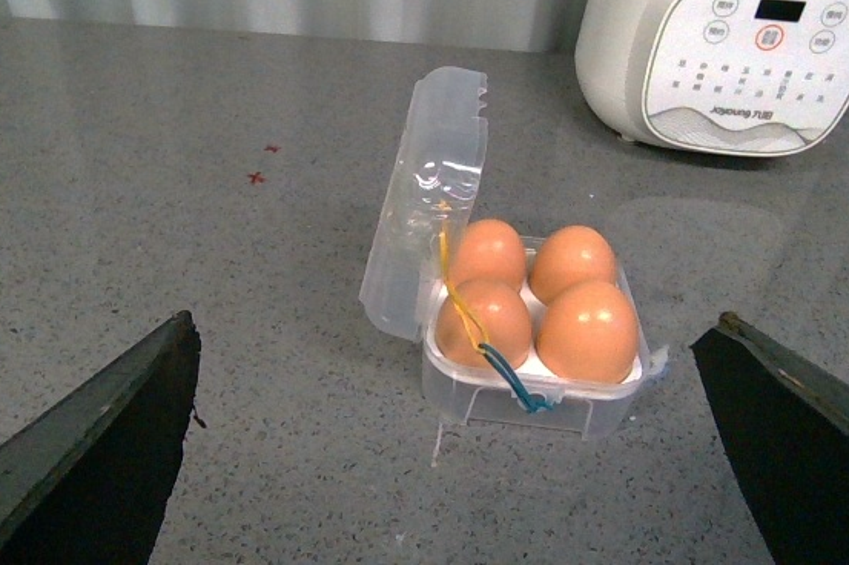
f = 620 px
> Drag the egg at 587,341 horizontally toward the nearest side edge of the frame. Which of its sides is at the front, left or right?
right
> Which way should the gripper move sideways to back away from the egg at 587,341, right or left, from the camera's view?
left
